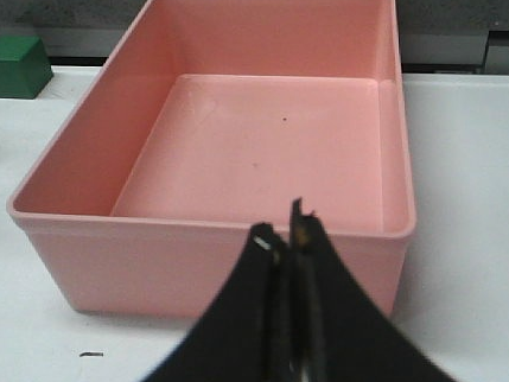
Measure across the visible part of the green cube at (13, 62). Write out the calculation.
True size ≈ 7.2 cm
Endpoints: (4, 35), (25, 97)
Size in the image = √((25 - 4)² + (97 - 35)²) = 65 px
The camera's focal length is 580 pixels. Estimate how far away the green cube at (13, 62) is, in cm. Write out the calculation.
Distance from the camera = focal length × true size / size in the image = 580 × 7.2 / 65 = 64.2 cm
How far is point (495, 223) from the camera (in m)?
0.462
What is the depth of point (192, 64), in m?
0.642
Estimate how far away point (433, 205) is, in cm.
48.0
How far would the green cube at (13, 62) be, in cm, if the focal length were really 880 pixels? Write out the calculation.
Distance from the camera = focal length × true size / size in the image = 880 × 7.2 / 65 = 97.5 cm
